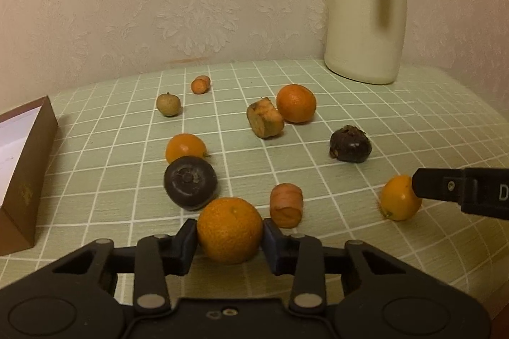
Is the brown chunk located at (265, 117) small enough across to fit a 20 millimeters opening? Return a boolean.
False

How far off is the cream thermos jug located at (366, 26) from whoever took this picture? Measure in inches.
About 12 inches.

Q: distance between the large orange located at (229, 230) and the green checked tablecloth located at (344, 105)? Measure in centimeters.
Looks like 25 centimeters.

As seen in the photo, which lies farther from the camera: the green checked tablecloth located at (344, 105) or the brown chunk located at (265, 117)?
The green checked tablecloth is further.

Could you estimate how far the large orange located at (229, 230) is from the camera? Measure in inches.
5 inches from the camera.

